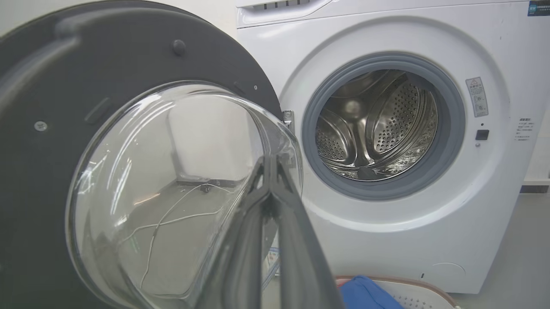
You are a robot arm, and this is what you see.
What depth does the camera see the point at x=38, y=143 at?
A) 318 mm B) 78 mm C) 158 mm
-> C) 158 mm
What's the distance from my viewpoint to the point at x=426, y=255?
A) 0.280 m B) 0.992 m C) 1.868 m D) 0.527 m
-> D) 0.527 m
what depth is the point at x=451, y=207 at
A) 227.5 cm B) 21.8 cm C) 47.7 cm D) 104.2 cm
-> C) 47.7 cm
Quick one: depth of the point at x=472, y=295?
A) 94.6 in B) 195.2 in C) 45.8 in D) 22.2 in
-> D) 22.2 in
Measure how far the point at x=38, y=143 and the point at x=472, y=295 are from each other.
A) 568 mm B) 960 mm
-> B) 960 mm
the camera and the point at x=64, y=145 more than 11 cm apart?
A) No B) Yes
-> B) Yes
